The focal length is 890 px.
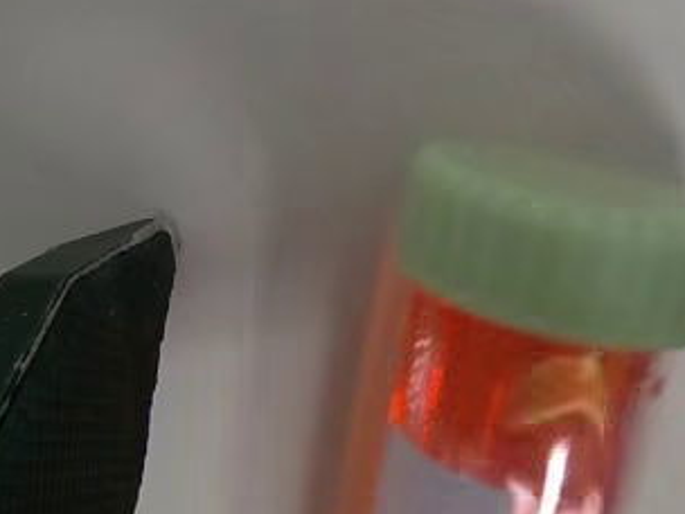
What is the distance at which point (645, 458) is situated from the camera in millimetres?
105

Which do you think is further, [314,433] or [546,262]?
[314,433]

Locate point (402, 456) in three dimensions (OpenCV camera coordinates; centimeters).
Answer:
(0.7, 2.1, 9.8)

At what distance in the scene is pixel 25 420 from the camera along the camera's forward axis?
0.067 meters

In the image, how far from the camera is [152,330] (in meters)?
0.096

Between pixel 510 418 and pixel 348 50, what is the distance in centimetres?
4.3

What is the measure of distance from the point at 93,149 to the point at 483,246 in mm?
43

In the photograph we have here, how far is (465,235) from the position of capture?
86 mm

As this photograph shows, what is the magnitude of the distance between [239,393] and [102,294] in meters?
0.028

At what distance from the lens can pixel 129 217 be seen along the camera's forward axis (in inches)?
3.89

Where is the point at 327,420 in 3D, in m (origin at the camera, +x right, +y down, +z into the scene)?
(-0.002, 0.019, 0.108)

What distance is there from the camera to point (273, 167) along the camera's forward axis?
0.325 ft

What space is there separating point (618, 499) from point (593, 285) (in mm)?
34

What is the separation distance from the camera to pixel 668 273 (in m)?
0.084

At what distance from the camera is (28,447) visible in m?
0.067

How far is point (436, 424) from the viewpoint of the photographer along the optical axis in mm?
94

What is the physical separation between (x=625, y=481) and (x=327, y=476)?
0.035 m

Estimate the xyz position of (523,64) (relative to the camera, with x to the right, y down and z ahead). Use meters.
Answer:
(0.021, -0.022, 0.099)

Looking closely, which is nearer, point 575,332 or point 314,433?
point 575,332

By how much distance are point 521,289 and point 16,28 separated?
58 mm

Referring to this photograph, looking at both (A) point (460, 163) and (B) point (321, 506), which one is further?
(B) point (321, 506)
